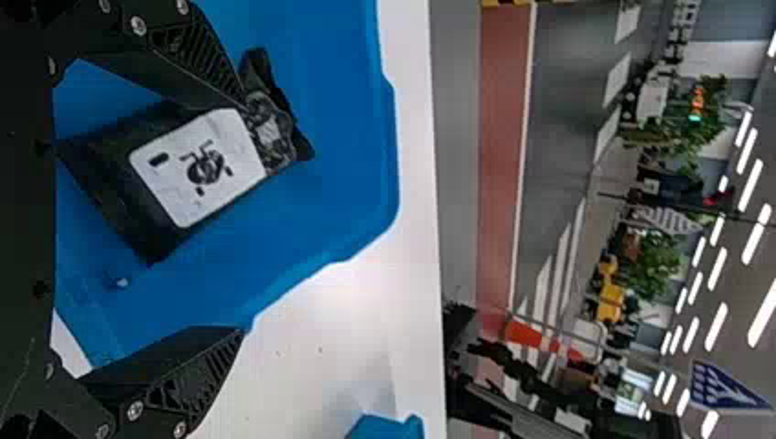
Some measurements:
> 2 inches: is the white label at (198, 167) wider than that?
yes
